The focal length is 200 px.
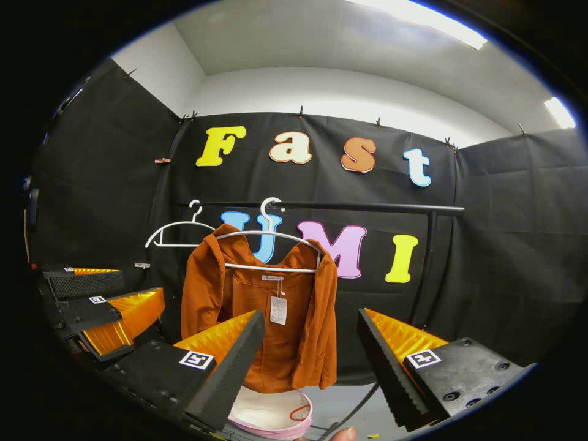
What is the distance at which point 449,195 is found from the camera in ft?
3.216

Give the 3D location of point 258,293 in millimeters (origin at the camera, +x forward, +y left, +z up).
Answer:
(484, 97, -218)

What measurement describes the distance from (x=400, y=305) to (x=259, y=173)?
1.162 metres

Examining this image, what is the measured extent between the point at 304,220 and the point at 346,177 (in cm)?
37.3

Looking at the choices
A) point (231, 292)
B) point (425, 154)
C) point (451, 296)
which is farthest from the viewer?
point (425, 154)

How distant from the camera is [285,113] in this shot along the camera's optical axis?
112.6 cm

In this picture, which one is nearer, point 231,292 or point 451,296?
point 231,292

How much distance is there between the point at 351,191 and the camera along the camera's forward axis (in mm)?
1039

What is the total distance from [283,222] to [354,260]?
1.392ft

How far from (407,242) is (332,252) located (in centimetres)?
43.8

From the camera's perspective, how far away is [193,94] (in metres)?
1.037

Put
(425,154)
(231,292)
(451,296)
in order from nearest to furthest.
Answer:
(231,292) < (451,296) < (425,154)

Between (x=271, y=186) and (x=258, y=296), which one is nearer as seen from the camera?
(x=258, y=296)

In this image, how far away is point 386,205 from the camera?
345 millimetres

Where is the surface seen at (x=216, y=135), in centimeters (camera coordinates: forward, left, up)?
(104.8, 49.2, 60.0)

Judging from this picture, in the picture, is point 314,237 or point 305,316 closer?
point 305,316

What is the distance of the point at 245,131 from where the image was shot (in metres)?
1.069

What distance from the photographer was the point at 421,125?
44.74 inches

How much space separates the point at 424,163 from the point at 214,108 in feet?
4.972

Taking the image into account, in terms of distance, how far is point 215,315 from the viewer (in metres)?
0.406

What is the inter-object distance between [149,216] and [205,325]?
910 mm

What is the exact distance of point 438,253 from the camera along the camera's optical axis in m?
0.924

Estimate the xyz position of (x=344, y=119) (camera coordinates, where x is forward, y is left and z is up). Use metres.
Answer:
(1.127, -0.323, 0.779)
